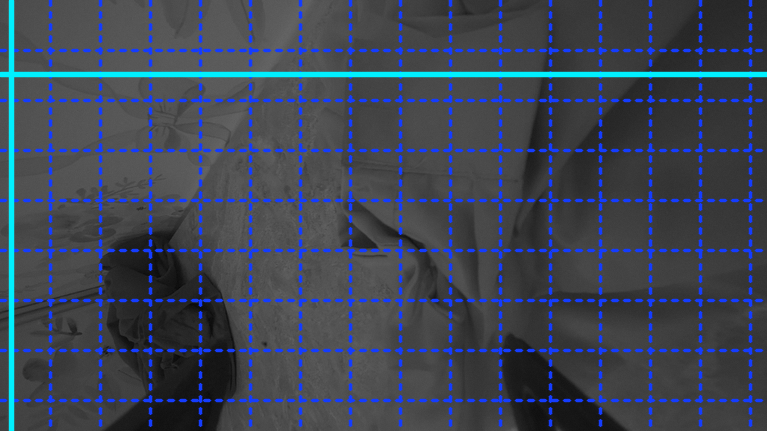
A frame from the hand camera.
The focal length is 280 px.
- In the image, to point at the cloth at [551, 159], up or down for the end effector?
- up
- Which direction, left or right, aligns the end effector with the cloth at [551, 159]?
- right
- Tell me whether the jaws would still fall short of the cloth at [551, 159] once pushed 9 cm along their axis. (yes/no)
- no
